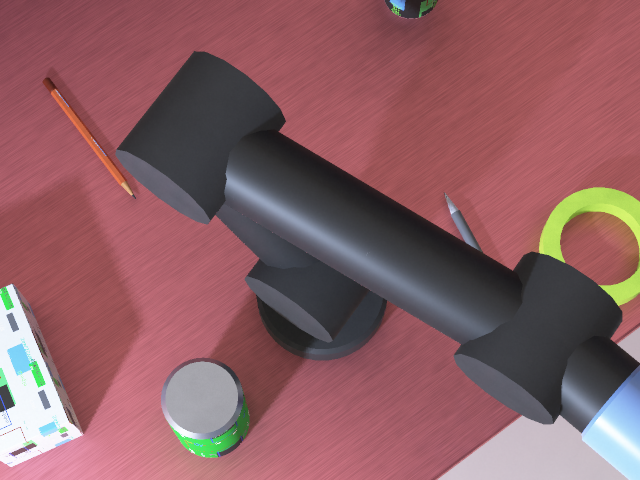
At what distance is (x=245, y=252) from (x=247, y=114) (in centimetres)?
28.0

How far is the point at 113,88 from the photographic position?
1.377 m

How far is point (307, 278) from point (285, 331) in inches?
5.20

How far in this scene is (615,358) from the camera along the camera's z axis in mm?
1069

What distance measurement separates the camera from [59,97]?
53.80 inches

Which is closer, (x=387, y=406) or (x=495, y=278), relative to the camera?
(x=495, y=278)

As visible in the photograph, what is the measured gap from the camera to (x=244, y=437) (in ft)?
4.203

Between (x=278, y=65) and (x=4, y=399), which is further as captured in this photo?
(x=278, y=65)

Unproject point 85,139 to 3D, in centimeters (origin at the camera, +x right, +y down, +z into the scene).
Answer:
(-21.6, -9.3, 135.9)

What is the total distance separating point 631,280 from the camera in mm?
1303

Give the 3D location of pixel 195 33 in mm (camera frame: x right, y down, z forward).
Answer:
(-118, -195, 1392)

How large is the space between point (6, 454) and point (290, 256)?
29.9 cm

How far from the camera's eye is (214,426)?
1.169 m

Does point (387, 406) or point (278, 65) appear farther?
point (278, 65)

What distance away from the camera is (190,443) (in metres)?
1.208

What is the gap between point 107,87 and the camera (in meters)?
1.377

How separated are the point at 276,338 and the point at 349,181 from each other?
0.811ft

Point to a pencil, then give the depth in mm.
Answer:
(87,135), 1356 mm
